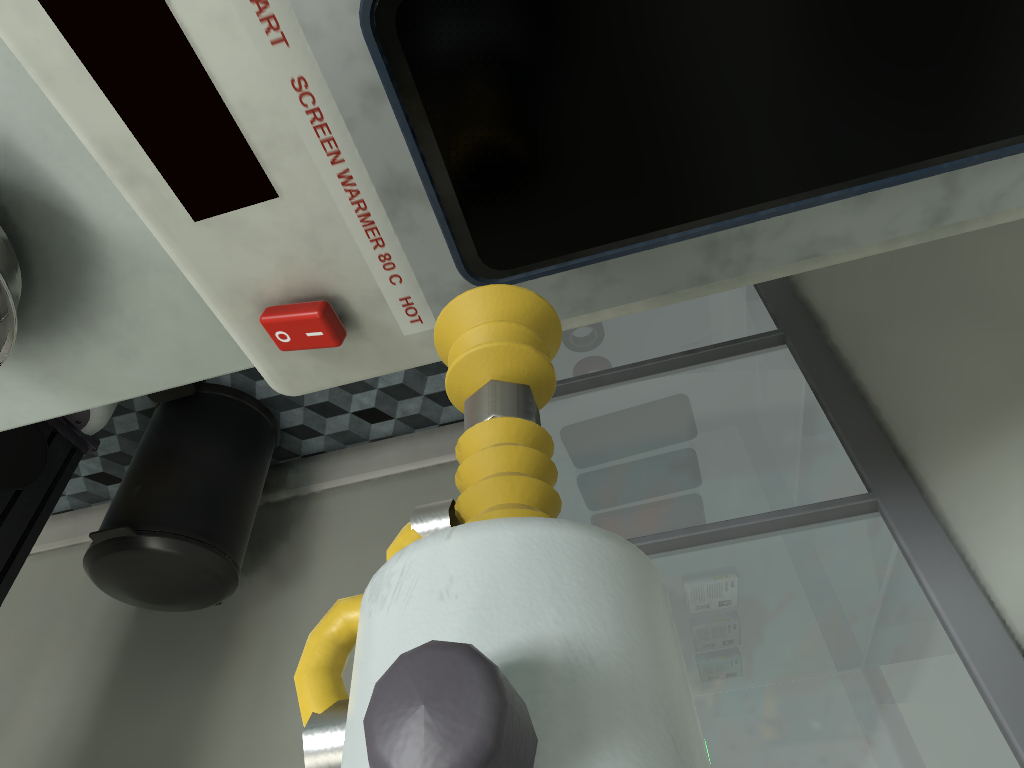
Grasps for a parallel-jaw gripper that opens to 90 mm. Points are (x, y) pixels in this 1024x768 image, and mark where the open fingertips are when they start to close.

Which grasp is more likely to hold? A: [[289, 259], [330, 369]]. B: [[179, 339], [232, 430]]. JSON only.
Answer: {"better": "A", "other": "misses"}

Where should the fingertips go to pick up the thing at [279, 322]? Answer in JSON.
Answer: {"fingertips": [[277, 268], [329, 364]]}

